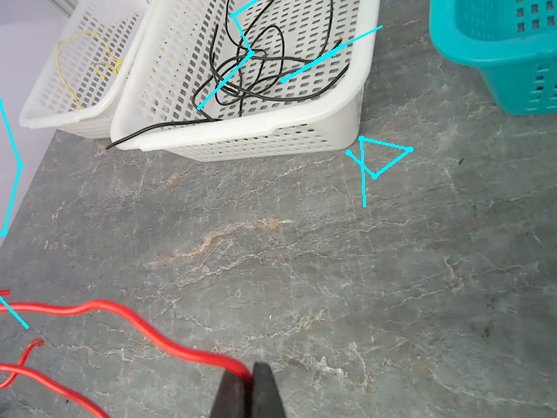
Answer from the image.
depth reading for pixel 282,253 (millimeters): 313
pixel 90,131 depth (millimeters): 492
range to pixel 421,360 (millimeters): 238
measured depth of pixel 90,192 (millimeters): 511
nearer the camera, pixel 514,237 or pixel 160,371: pixel 514,237
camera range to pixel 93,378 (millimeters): 367
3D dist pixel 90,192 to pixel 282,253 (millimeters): 367
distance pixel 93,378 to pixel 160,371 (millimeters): 102
